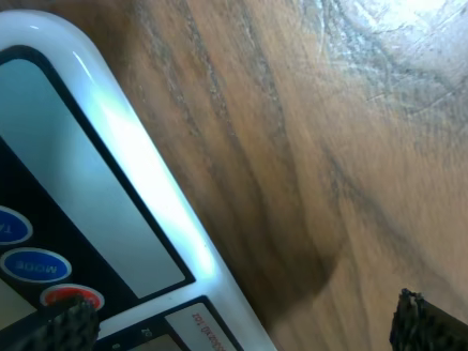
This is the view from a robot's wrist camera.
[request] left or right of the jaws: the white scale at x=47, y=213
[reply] left
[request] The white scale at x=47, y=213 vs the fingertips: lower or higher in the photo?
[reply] higher
